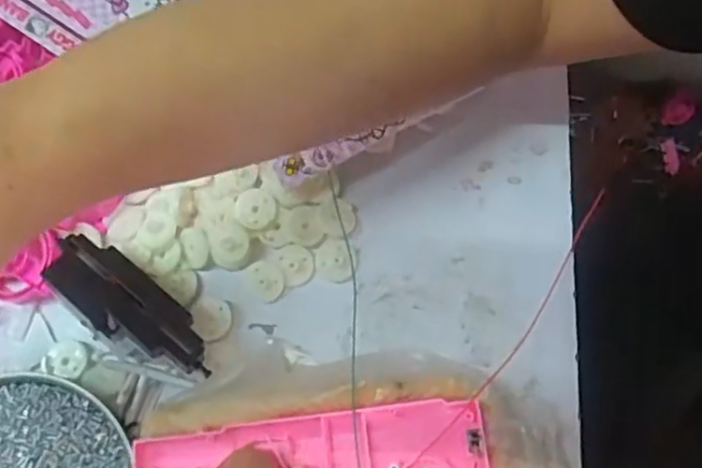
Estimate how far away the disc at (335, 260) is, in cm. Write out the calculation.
Opposite edges: (333, 237), (333, 283)
Actual size ≈ 2.5 cm
Size in pixels = 283 - 237 = 46 px
Focal length ≈ 650 px
Distance = focal length * actual size / size in pixels = 650 * 2.5 / 46 = 35.3 cm
